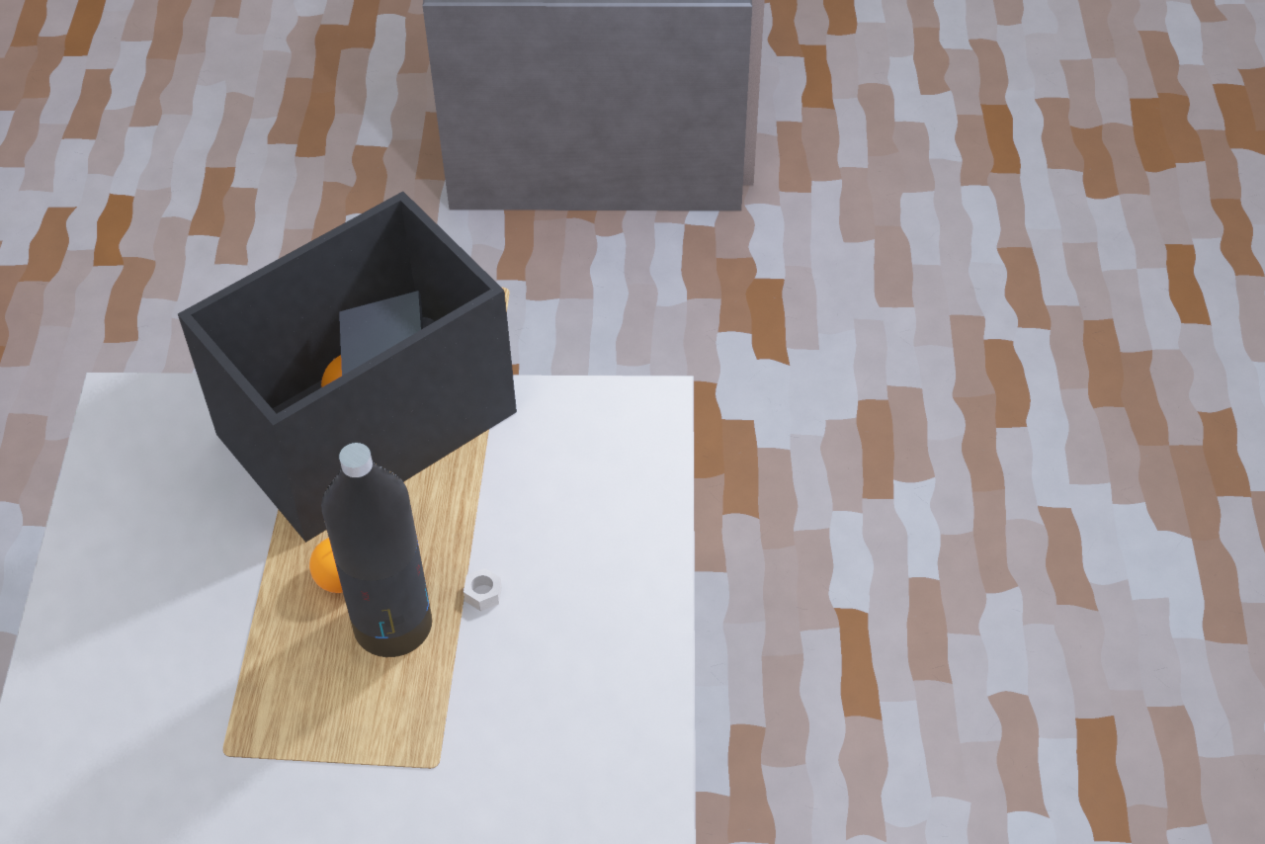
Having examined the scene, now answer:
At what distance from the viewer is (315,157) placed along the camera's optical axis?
11.377 feet

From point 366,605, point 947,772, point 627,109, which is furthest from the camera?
point 627,109

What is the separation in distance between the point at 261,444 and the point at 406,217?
323mm

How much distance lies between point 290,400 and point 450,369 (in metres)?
0.26

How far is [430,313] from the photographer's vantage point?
2.19 metres

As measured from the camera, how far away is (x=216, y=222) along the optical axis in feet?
11.03

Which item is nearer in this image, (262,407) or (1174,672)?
(262,407)

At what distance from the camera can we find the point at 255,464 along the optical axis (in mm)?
2045

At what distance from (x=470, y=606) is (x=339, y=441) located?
235 millimetres

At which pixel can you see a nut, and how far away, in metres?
(480, 580), 1.999 metres

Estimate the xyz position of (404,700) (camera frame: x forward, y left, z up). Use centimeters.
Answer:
(191.6, 24.5, -29.9)

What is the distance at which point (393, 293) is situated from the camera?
2.17 meters

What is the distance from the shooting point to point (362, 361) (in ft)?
6.72

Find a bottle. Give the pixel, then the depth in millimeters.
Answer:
[377, 554], 1791 millimeters

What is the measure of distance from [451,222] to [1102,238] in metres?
1.22

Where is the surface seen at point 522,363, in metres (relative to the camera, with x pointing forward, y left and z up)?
(3.145, 0.194, 0.104)

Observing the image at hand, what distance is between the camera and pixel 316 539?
6.709ft

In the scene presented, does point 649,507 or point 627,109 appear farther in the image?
point 627,109

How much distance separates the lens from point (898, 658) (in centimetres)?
277.2
